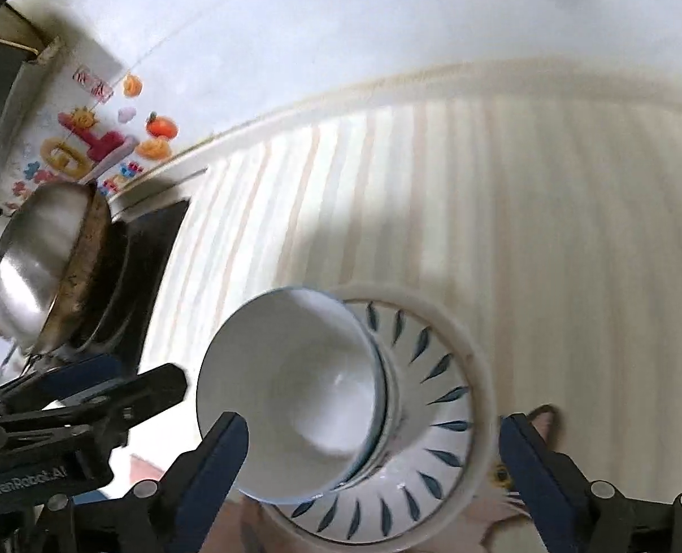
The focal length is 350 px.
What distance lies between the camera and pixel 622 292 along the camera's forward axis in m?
0.206

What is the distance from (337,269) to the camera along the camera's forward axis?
330 millimetres

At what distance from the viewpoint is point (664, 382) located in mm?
162

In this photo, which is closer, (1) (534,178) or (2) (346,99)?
(1) (534,178)

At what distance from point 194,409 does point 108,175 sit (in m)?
0.565

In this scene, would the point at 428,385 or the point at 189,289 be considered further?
the point at 189,289

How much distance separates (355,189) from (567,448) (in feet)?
1.025

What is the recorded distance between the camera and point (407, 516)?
18.7 centimetres

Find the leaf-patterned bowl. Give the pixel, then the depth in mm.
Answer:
(431,446), 203 mm

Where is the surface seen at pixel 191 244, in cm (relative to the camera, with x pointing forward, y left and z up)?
(47.2, 21.7, 5.1)

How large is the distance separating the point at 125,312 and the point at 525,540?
580 millimetres

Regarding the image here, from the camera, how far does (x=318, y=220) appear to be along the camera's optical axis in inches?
14.50

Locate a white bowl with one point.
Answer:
(296, 395)

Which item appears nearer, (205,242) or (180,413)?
(180,413)

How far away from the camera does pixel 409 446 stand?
211mm

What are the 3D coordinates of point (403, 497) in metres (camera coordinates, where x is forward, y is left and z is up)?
(0.195, -0.040, -0.147)

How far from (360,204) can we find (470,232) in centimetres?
11.7

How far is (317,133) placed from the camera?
0.439 meters

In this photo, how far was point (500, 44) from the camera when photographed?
28.8 cm
